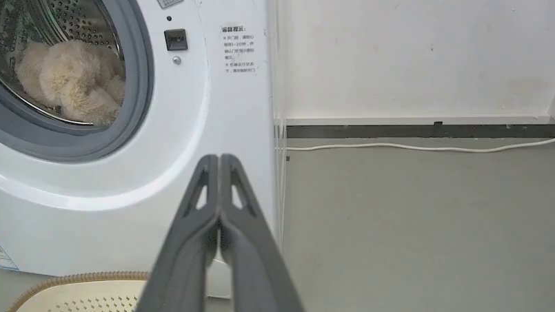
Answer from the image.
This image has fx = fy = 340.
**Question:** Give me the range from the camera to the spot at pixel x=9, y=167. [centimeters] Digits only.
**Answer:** 46.0

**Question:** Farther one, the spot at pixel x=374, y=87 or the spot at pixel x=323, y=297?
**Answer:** spot at pixel x=374, y=87

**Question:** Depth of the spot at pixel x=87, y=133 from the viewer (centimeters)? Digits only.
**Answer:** 48.1

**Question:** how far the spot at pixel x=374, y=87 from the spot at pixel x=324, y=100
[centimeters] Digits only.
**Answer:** 12.8

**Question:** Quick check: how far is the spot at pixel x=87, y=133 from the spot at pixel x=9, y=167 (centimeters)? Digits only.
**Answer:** 13.7

